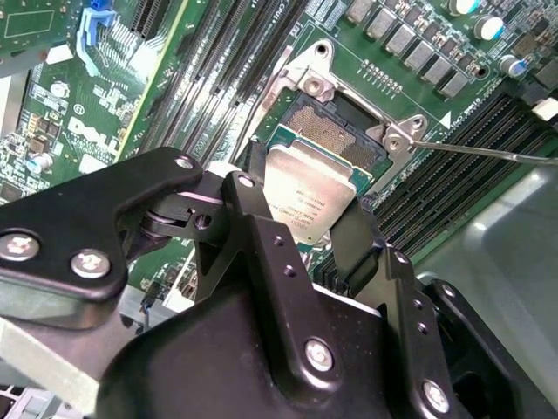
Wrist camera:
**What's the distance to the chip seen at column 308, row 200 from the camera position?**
About 14.3 centimeters from the camera.

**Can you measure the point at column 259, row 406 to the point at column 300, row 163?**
The distance is about 9.7 centimeters.

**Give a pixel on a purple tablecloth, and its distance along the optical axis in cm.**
The camera can't see the purple tablecloth from here.

